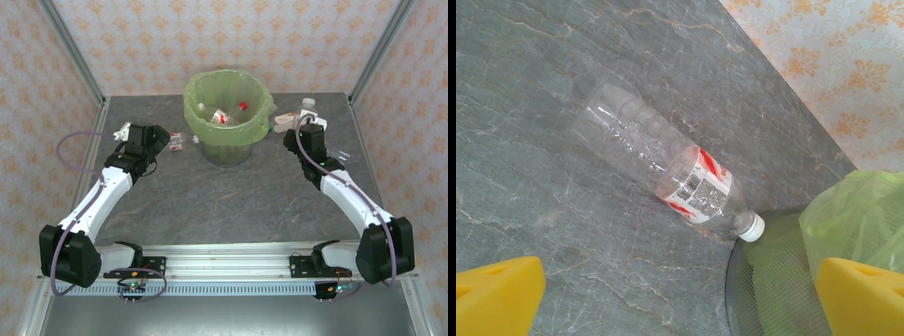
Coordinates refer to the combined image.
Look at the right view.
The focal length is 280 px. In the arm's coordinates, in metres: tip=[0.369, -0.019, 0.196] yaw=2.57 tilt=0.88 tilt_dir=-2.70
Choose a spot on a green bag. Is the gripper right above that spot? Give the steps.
Green bag: pixel (862, 210)
Spot straight below the gripper: (572, 253)
Error right in the picture ≈ 0.188 m
Error up in the picture ≈ 0.033 m
Picture right, in the arm's axes = (cos(yaw), sin(yaw)) = (cos(2.57), sin(2.57)) = (-0.841, 0.541)
Picture up, in the arm's axes = (-sin(yaw), cos(yaw)) = (-0.541, -0.841)
Move = error right × picture right + error up × picture up = 0.188 × (-0.841, 0.541) + 0.033 × (-0.541, -0.841) = (-0.176, 0.074) m
Goal = tip + move = (0.369, -0.019) + (-0.176, 0.074) = (0.193, 0.055) m
Length of the move = √((-0.176)² + 0.074²) = 0.191 m
Lined up (within 0.02 m)? 0.191 ≥ 0.02, so no
